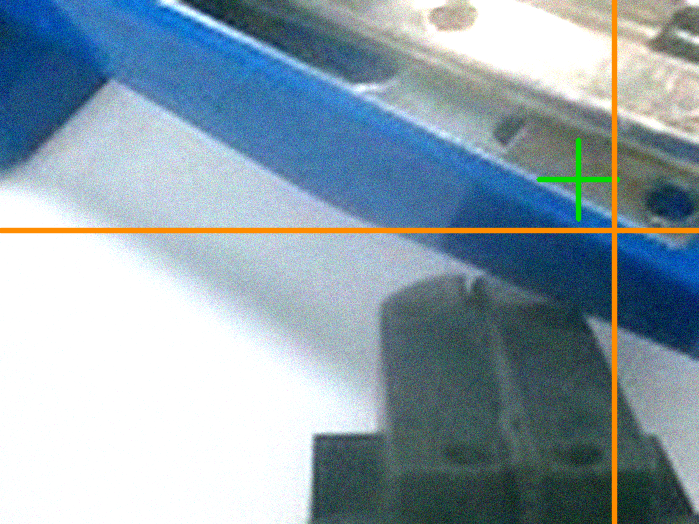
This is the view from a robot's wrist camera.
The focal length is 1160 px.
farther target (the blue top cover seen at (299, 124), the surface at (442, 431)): the blue top cover seen at (299, 124)
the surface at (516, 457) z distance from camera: 73 millimetres
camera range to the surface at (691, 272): 85 millimetres
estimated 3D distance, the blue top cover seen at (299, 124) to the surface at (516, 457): 40 millimetres
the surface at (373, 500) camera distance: 81 millimetres
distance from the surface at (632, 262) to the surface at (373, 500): 26 millimetres
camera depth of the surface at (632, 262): 86 millimetres
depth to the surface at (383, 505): 80 millimetres
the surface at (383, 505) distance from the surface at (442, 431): 7 millimetres
